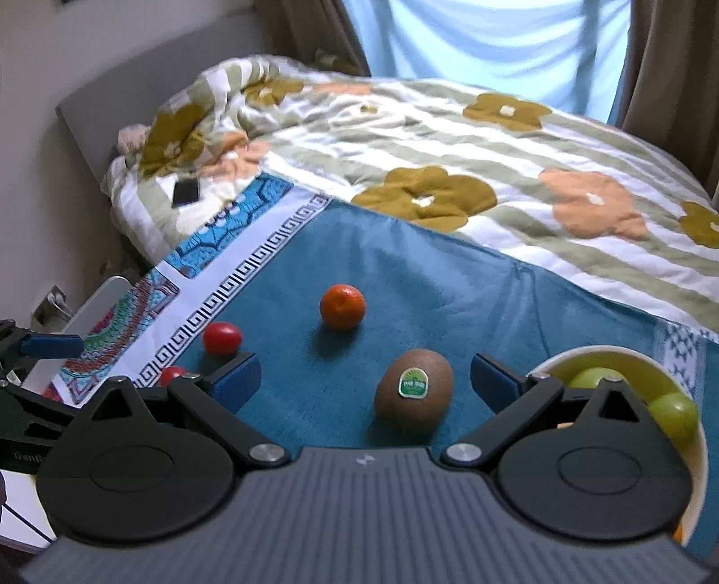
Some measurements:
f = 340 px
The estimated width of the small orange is 3.7 cm.
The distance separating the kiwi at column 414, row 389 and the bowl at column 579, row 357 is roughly 12.2 cm.
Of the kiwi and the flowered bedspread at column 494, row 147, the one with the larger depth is the flowered bedspread.
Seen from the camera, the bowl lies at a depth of 19.8 cm.
